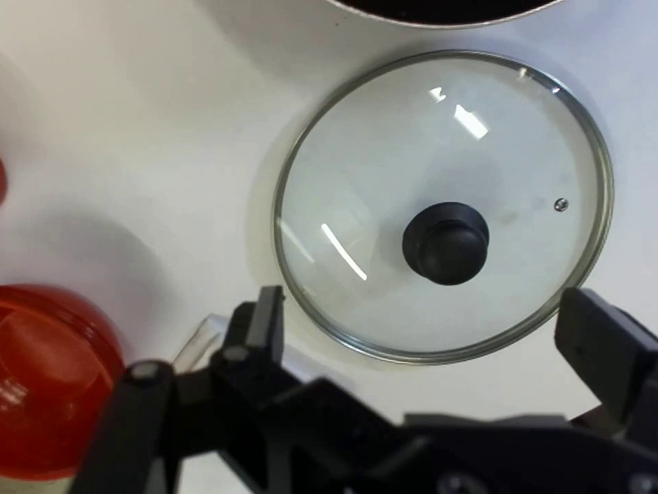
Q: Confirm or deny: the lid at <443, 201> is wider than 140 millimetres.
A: Yes
